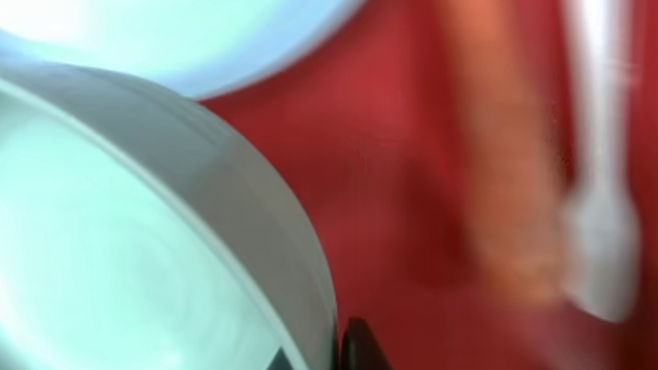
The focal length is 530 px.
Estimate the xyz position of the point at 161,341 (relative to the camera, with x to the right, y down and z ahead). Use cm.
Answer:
(-4.1, 3.8, 13.2)

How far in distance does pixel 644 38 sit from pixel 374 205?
0.124 meters

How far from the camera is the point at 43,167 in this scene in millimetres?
122

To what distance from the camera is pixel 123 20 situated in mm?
173

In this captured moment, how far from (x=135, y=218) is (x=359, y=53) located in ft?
0.341

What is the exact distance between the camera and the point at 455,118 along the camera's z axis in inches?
7.92

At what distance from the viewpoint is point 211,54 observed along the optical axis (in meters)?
0.177

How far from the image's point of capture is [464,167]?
205 millimetres

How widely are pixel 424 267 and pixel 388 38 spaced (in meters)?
0.089

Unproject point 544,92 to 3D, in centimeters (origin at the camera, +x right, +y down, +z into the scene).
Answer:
(8.4, -3.6, 20.4)

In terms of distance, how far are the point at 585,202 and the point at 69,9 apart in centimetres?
19.7

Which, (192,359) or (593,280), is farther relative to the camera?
(593,280)

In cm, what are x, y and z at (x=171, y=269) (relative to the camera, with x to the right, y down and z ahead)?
(-3.7, 2.0, 12.7)

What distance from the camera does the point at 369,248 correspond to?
0.670 ft

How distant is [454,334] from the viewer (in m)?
0.215

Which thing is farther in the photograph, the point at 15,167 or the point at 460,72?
the point at 460,72

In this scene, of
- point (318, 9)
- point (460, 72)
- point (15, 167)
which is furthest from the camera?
point (460, 72)

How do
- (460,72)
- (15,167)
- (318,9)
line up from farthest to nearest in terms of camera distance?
(460,72)
(318,9)
(15,167)

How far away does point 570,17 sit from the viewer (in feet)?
0.646

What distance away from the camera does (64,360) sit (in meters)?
0.135

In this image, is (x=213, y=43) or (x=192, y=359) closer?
(x=192, y=359)

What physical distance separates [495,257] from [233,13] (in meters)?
0.136
